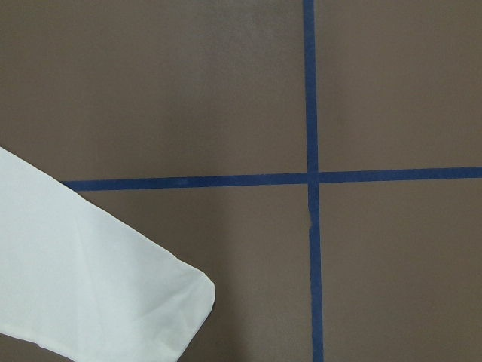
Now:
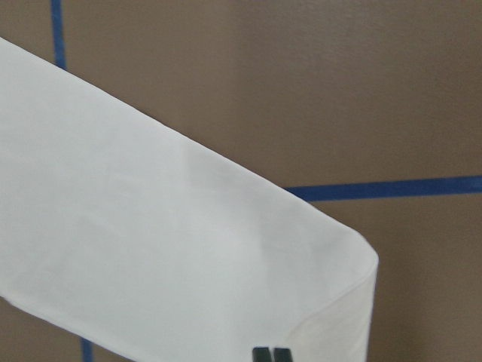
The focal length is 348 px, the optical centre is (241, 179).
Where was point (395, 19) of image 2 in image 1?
[146, 77]
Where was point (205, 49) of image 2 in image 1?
[22, 82]
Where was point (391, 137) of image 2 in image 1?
[142, 151]
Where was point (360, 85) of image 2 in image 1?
[124, 116]
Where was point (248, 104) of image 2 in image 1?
[52, 123]
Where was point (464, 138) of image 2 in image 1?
[184, 153]
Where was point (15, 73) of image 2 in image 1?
out of view
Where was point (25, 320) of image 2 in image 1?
out of view
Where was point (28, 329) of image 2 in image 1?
out of view
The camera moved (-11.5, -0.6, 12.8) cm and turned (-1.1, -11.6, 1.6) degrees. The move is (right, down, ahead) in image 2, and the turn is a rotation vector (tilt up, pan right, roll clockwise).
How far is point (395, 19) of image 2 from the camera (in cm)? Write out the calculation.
In image 1: (146, 77)
Lens distortion: small
Corrected for the turn = (146, 77) rotated by (1.1, 11.6, -1.6) degrees = (216, 75)
Shift in x = 216 - 395 = -179 px
Pixels from centre = 216 - 241 = -25 px
Depth = (focal length * move right - pixels from centre * move ahead) / shift = (348 * (-11.5) - (-25) * 12.8) / (-179) = (-4002 - (-320)) / (-179) = -3682 / (-179) = 20.6 cm
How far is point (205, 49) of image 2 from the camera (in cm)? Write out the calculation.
In image 1: (22, 82)
Lens distortion: small
Corrected for the turn = (22, 82) rotated by (1.1, 11.6, -1.6) degrees = (107, 89)
Shift in x = 107 - 205 = -98 px
Pixels from centre = 107 - 241 = -134 px
Depth = (focal length * move right - pixels from centre * move ahead) / shift = (348 * (-11.5) - (-134) * 12.8) / (-98) = (-4002 - (-1715.2)) / (-98) = -2286.8 / (-98) = 23.3 cm
